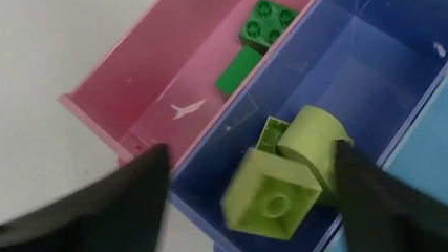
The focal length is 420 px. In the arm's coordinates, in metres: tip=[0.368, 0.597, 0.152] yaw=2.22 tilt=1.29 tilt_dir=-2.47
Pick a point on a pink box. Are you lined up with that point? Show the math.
Pink box: pixel (149, 95)
Spot straight below the gripper: (258, 166)
Gap right in the image ≈ -0.081 m
Gap up in the image ≈ 0.070 m
Image right, in the arm's axes = (cos(yaw), sin(yaw)) = (cos(2.22), sin(2.22)) = (-0.605, 0.797)
Image up, in the arm's axes = (-sin(yaw), cos(yaw)) = (-0.797, -0.605)
Move = gap right × image right + gap up × image up = -0.081 × (-0.605, 0.797) + 0.070 × (-0.797, -0.605) = (-0.007, -0.107) m
Target = tip + move = (0.368, 0.597) + (-0.007, -0.107) = (0.361, 0.490) m
Distance to move = √((-0.007)² + (-0.107)²) = 0.107 m
Lined up (within 0.02 m)? 0.107 ≥ 0.02, so no
